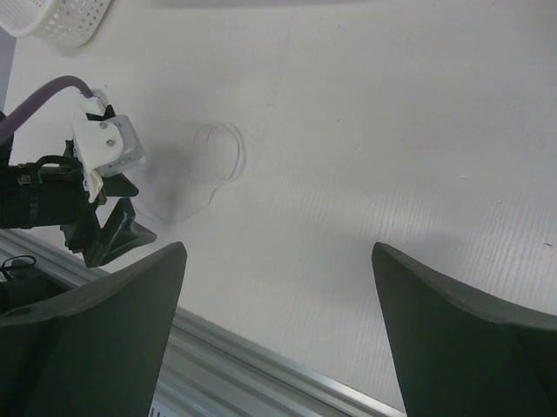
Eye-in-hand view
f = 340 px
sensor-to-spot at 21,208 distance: 29.2 cm.
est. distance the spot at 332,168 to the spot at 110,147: 20.9 cm.
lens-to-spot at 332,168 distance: 35.4 cm.
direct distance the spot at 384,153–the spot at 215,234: 21.7 cm.
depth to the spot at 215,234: 41.5 cm.
